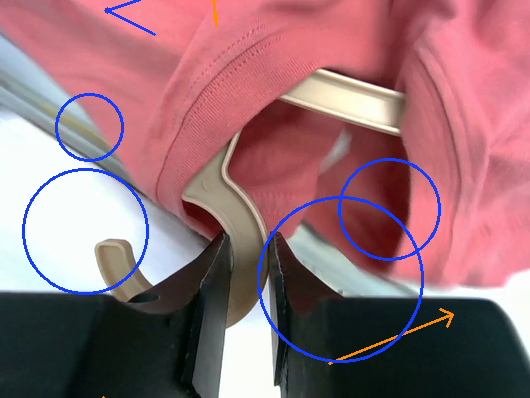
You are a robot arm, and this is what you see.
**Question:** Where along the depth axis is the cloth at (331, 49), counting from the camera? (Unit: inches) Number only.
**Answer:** 5

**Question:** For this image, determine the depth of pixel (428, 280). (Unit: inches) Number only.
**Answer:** 5

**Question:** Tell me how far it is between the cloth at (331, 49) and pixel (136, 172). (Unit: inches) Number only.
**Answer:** 4

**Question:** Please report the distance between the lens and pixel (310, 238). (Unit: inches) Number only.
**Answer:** 8

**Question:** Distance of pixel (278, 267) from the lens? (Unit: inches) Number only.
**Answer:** 4

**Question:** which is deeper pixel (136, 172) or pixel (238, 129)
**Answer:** pixel (136, 172)

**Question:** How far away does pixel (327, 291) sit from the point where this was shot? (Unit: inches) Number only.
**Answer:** 3

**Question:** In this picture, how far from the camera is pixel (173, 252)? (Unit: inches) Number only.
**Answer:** 8

